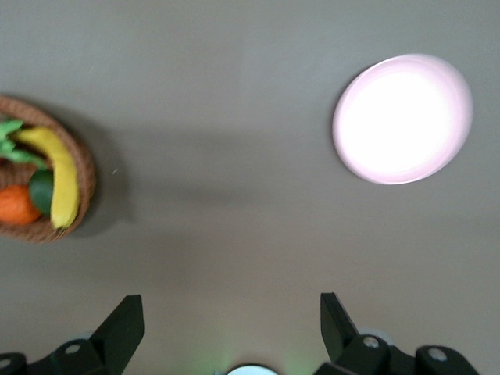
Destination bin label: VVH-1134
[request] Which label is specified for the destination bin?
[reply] The destination bin label is VVH-1134.
[request] How far to go forward till I'm level with the pink plate at pixel (402, 118)?
[reply] About 0.335 metres
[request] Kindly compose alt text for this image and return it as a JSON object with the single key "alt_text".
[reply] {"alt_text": "A robot gripper's view of a grey surface with a woven basket of produce on the left and a round, pale pink and white object on the right."}
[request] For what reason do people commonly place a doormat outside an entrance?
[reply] People commonly place a doormat outside an entrance so that dirt and moisture can be wiped from shoes before entering.
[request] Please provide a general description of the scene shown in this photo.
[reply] The photo shows a plain greyish surface with a brown woven basket of produce at the left edge and a round, pale pink and white plate-like object at the upper right. The basket holds a yellow banana, an orange item and some green items. Two black gripper fingers extend into view at the bottom, with part of a bright, rounded object between them at the lower edge.
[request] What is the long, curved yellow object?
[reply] The long, curved yellow object is a banana.
[request] Left/right offset of the pink plate at pixel (402, 118) with respect to the end effector?
[reply] 0.256 metres right
